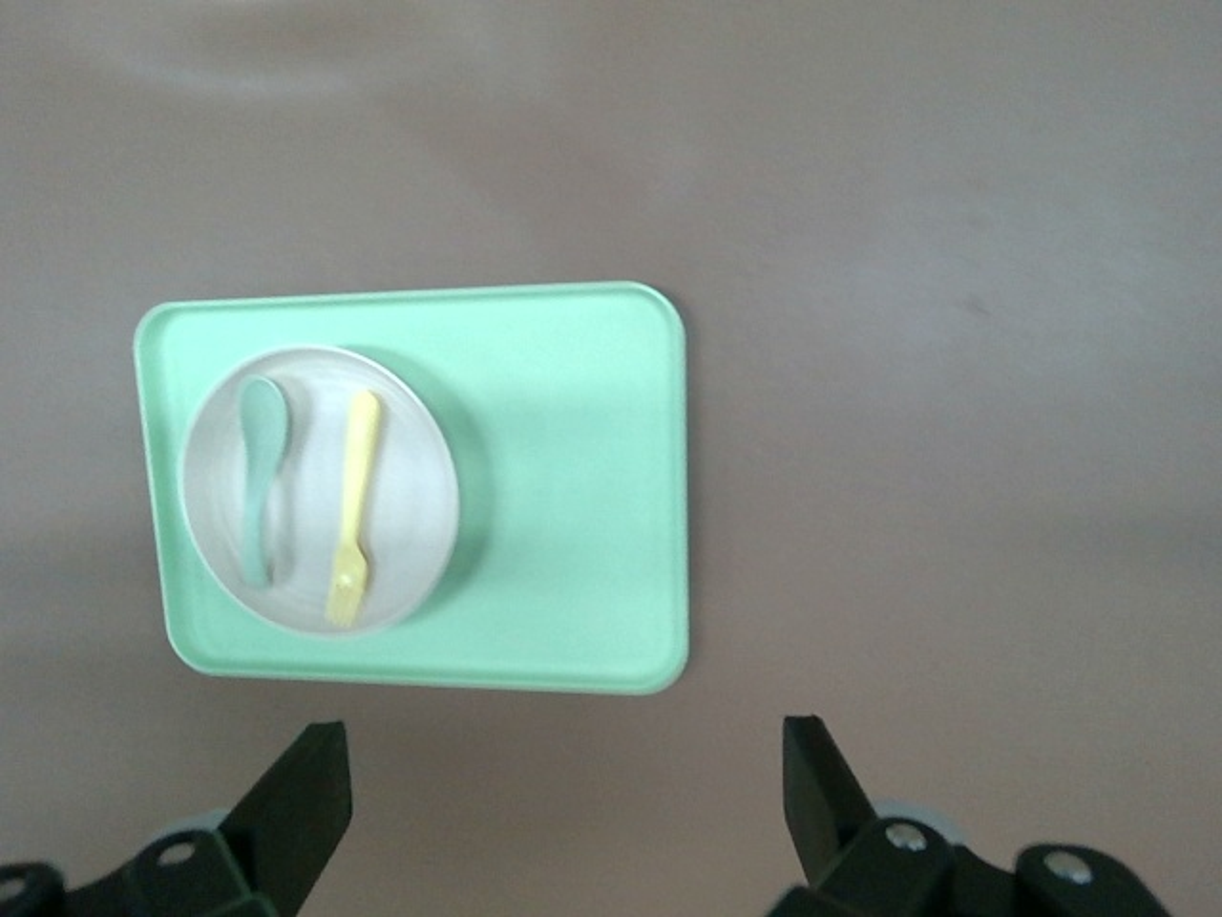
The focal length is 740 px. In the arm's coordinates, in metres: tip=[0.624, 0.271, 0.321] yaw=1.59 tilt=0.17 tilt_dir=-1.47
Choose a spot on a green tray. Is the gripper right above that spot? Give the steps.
Green tray: at (554, 386)
Going straight down, the gripper lands at: (679, 491)
Gap right in the picture: about -0.081 m
Gap up in the picture: about 0.067 m
Picture right, in the arm's axes = (cos(yaw), sin(yaw)) = (cos(1.59), sin(1.59)) = (-0.019, 1.000)
Picture up, in the arm's axes = (-sin(yaw), cos(yaw)) = (-1.000, -0.019)
Move = gap right * picture right + gap up * picture up = -0.081 * (-0.019, 1.000) + 0.067 * (-1.000, -0.019) = (-0.065, -0.082) m
Goal = tip + move = (0.624, 0.271) + (-0.065, -0.082) = (0.559, 0.189) m
Distance to move = sqrt((-0.065)^2 + (-0.082)^2) = 0.105 m
Lined up (within 0.02 m)? 0.105 >= 0.02, so no
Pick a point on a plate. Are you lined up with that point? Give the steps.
Plate: at (409, 533)
Going straight down, the gripper lands at: (679, 491)
Gap right in the picture: about -0.183 m
Gap up in the picture: about -0.032 m
Picture right, in the arm's axes = (cos(yaw), sin(yaw)) = (cos(1.59), sin(1.59)) = (-0.019, 1.000)
Picture up, in the arm's axes = (-sin(yaw), cos(yaw)) = (-1.000, -0.019)
Move = gap right * picture right + gap up * picture up = -0.183 * (-0.019, 1.000) + (-0.032) * (-1.000, -0.019) = (0.035, -0.182) m
Goal = tip + move = (0.624, 0.271) + (0.035, -0.182) = (0.659, 0.089) m
Distance to move = sqrt(0.035^2 + (-0.182)^2) = 0.185 m
Lined up (within 0.02 m)? 0.185 >= 0.02, so no
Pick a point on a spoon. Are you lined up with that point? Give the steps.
Spoon: at (264, 409)
Going straight down, the gripper lands at: (679, 491)
Gap right in the picture: about -0.279 m
Gap up in the picture: about 0.052 m
Picture right, in the arm's axes = (cos(yaw), sin(yaw)) = (cos(1.59), sin(1.59)) = (-0.019, 1.000)
Picture up, in the arm's axes = (-sin(yaw), cos(yaw)) = (-1.000, -0.019)
Move = gap right * picture right + gap up * picture up = -0.279 * (-0.019, 1.000) + 0.052 * (-1.000, -0.019) = (-0.047, -0.280) m
Goal = tip + move = (0.624, 0.271) + (-0.047, -0.280) = (0.577, -0.009) m
Distance to move = sqrt((-0.047)^2 + (-0.280)^2) = 0.284 m
Lined up (within 0.02 m)? 0.284 >= 0.02, so no
